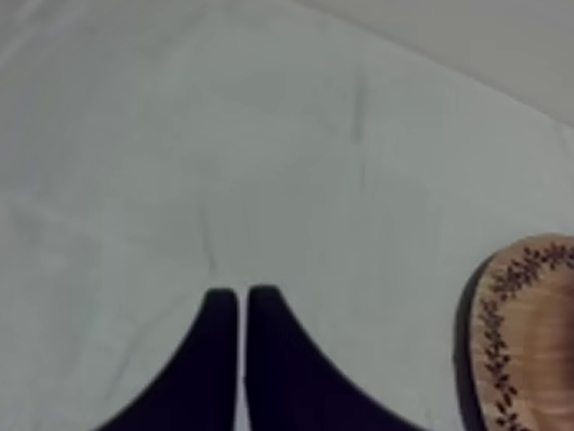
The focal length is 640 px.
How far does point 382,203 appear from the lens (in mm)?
464

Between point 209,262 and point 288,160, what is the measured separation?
0.122 m

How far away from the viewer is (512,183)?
550 millimetres

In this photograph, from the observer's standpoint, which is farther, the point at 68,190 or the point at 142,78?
the point at 142,78

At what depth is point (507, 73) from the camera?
65.7cm

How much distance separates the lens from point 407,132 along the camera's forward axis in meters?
0.544

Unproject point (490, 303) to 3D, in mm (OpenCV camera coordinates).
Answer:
(137, 59, 410)

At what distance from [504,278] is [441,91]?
24.9cm

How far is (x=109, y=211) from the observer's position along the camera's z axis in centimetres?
37.7

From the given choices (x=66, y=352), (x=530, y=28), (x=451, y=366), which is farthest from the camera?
(x=530, y=28)

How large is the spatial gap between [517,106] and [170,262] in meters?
0.458

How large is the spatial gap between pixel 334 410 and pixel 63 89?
0.418 meters

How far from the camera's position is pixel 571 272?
1.567 feet

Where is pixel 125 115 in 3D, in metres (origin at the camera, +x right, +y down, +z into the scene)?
(-0.115, -0.071, 0.442)

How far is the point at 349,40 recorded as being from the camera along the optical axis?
2.062 feet

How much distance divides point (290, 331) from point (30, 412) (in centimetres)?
21.7

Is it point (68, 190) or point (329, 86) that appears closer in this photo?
point (68, 190)

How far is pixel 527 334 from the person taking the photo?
409mm

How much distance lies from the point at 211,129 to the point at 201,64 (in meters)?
0.083

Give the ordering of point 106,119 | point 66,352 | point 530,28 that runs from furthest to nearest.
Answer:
point 530,28 → point 106,119 → point 66,352

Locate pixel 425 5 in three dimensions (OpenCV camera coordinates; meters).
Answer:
(0.147, -0.217, 0.630)

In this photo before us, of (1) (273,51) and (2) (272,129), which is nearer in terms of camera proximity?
(2) (272,129)

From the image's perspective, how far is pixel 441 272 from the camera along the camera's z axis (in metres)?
0.432
